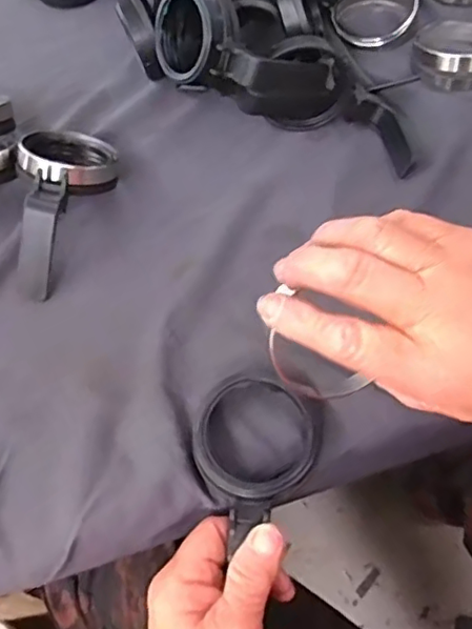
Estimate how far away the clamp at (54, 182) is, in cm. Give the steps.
Endpoints: (40, 131), (44, 301)
Actual size ≈ 12.0 cm
Apparent size = sqrt((44 - 40)^2 + (301 - 131)^2) = 170 px
Focal length ≈ 620 px
Distance = focal length * actual size / apparent size = 620 * 12.0 / 170 = 43.8 cm
